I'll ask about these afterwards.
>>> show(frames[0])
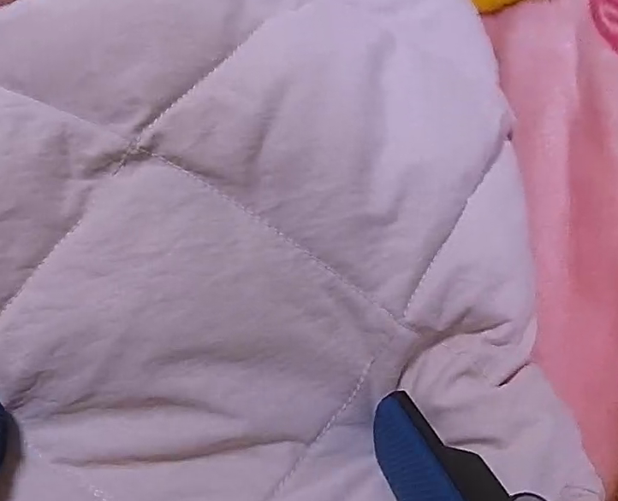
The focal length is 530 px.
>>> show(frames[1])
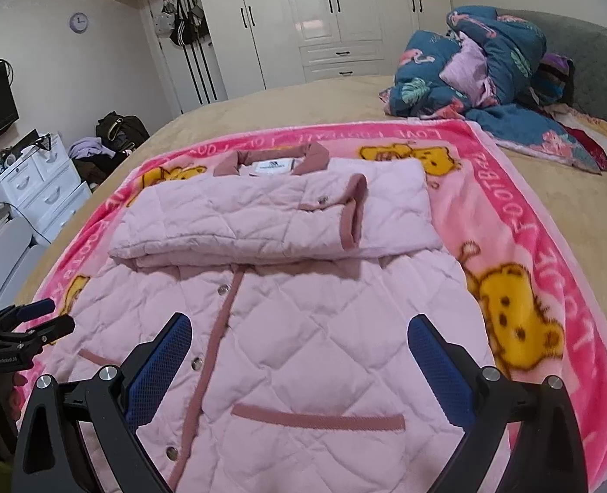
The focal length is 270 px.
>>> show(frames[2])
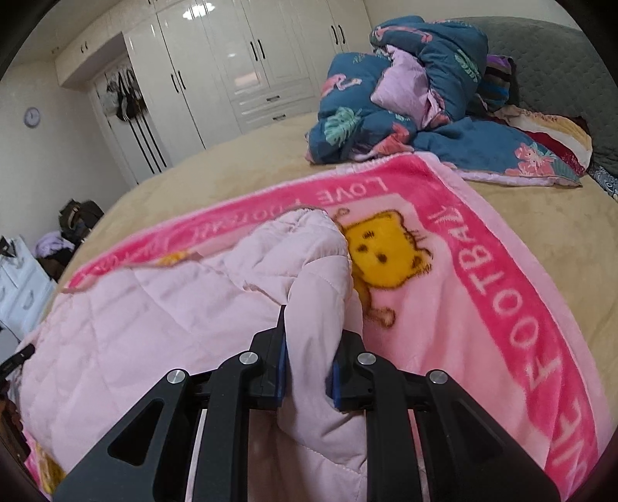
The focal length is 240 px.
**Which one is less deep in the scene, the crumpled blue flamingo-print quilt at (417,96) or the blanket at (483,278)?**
the blanket

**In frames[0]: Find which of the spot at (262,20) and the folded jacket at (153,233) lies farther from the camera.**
the spot at (262,20)

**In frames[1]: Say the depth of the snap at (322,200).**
34.2 cm

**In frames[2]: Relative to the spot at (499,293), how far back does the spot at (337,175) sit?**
27.9 cm

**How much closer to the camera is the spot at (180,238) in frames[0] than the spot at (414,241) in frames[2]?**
16.1 cm

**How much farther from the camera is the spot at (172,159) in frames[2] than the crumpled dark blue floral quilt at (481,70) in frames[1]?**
140.1 cm

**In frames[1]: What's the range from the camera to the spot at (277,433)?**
17.1 cm

